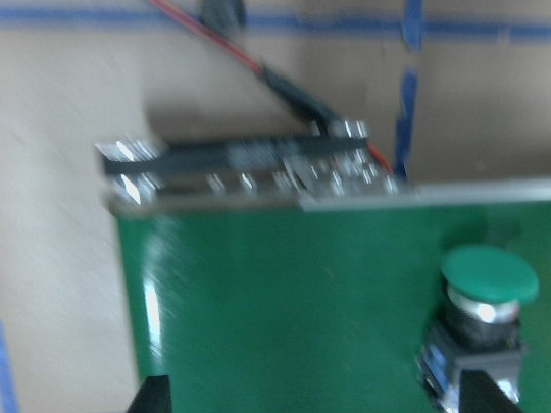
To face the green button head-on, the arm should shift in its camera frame up.
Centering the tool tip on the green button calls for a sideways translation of 3.3 inches to the right.
